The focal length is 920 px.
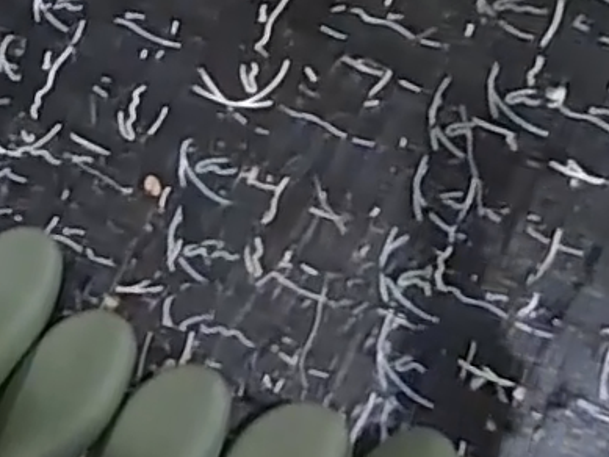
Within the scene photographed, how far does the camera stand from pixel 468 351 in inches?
25.34

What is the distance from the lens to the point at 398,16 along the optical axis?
714mm

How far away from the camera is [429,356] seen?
638mm

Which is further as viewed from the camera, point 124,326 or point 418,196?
point 418,196

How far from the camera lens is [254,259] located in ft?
2.107

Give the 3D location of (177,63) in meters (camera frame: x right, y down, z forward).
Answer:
(-0.095, -0.124, 0.683)

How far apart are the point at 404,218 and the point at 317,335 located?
10.5cm

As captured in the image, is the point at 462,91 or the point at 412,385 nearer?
the point at 412,385

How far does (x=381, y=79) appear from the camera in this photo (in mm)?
695

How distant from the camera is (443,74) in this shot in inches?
27.60

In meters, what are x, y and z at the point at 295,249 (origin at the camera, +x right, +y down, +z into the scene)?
(-0.007, 0.014, 0.649)

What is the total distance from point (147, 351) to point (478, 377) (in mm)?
219

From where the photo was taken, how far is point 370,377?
0.630 m

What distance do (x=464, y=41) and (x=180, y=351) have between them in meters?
0.315

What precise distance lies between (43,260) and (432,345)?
267mm

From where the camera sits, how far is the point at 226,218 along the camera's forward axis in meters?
0.651

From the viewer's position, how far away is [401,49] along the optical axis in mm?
705

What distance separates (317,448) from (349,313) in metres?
0.097

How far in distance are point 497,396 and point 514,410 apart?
0.013 metres

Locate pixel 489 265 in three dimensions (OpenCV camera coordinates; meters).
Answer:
(0.125, 0.024, 0.662)
